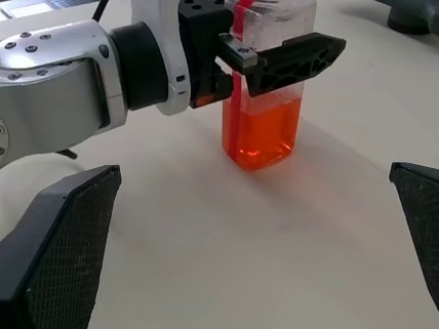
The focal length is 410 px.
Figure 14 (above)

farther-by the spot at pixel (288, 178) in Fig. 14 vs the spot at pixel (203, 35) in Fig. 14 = 89 mm
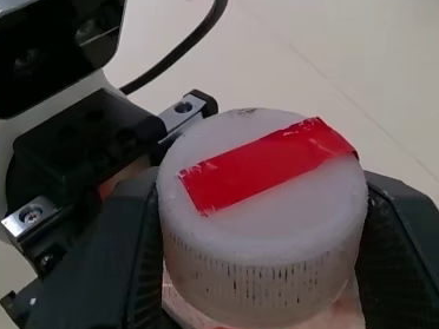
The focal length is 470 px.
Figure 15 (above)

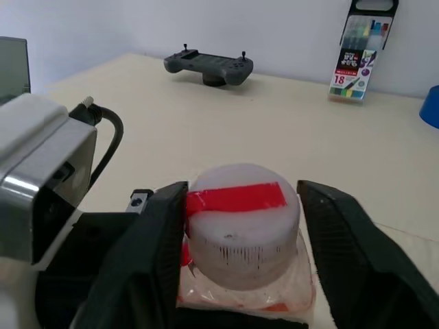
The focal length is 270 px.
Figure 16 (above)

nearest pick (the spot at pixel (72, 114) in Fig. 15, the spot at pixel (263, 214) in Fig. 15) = The spot at pixel (263, 214) in Fig. 15
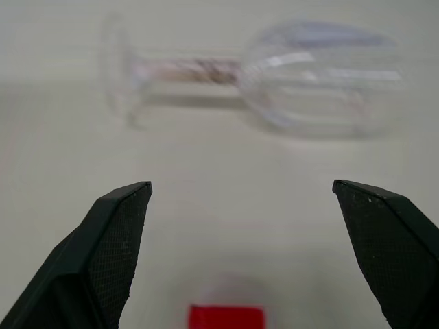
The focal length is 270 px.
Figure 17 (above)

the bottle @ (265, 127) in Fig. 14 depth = 314 mm
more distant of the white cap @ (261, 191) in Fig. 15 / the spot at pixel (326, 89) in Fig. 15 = The spot at pixel (326, 89) in Fig. 15
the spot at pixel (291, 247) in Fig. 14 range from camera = 273 mm
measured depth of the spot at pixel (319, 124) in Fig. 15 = 89 mm
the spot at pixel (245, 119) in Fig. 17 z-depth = 211 mm
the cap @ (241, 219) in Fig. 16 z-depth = 86 mm
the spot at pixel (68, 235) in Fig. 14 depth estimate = 72 mm
